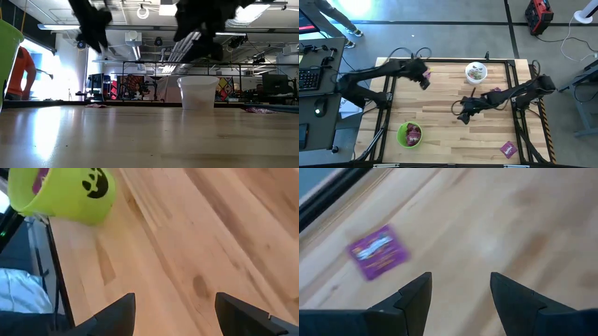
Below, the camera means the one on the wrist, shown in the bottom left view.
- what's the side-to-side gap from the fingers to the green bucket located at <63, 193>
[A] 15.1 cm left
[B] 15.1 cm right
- A
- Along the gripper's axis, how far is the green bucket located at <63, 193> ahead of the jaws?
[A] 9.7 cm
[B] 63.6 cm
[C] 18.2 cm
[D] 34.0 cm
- C
